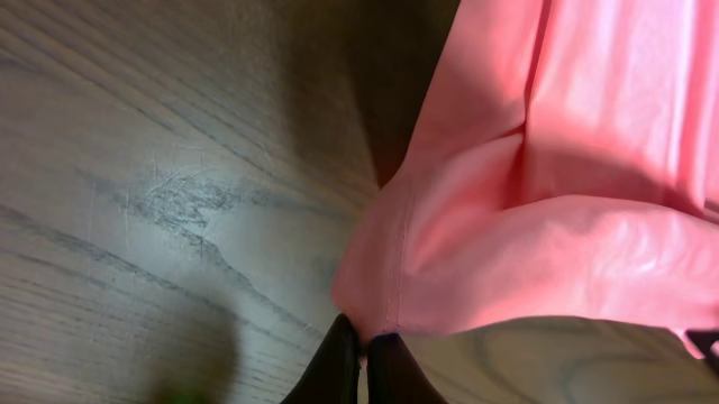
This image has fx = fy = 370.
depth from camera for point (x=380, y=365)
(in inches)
2.6 in
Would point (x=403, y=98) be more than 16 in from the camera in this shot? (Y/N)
N
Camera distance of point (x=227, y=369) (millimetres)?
220 mm
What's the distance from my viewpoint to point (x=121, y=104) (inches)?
6.5 in
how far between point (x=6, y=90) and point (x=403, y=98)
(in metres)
0.179 m
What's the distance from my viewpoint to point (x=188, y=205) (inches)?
7.3 in
